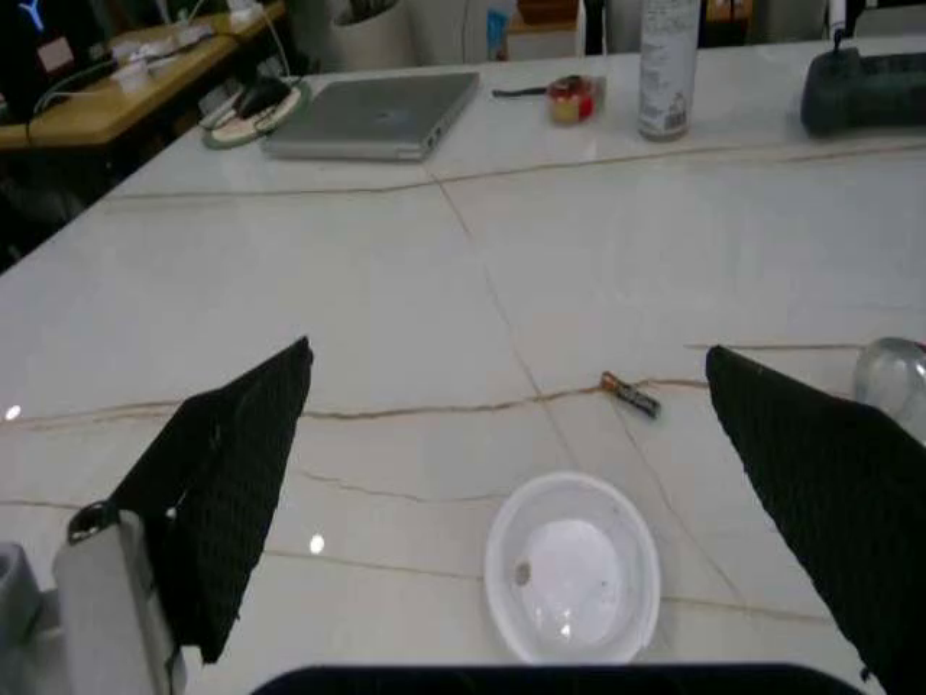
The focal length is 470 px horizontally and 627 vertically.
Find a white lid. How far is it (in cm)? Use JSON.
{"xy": [570, 550], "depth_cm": 27.8}
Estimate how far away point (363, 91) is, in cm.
78.8
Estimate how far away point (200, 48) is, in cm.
151.7
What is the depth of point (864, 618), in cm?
7.5
